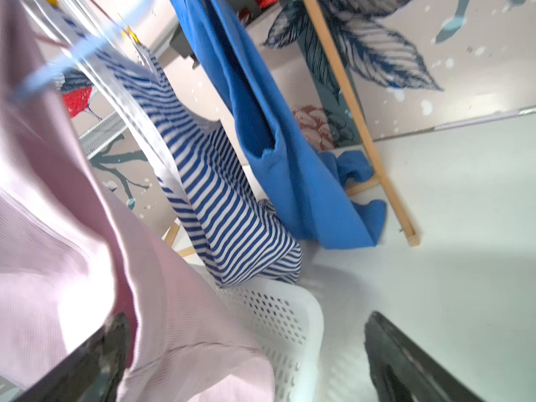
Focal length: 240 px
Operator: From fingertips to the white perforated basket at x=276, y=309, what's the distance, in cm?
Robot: 21.9 cm.
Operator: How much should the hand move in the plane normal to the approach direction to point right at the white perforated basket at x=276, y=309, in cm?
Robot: 3.6 cm to the right, then 16.7 cm down.
